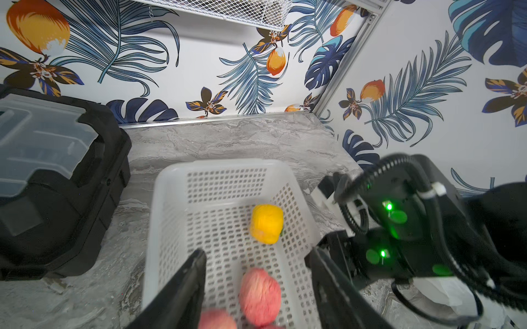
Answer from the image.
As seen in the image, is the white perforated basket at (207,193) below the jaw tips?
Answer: No
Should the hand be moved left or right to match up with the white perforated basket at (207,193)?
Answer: Left
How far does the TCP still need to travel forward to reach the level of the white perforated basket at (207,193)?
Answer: 24.3 centimeters
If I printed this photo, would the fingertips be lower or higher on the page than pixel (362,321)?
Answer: Higher
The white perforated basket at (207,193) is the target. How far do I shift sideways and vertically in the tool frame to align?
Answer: 10.7 centimeters left, 14.8 centimeters down
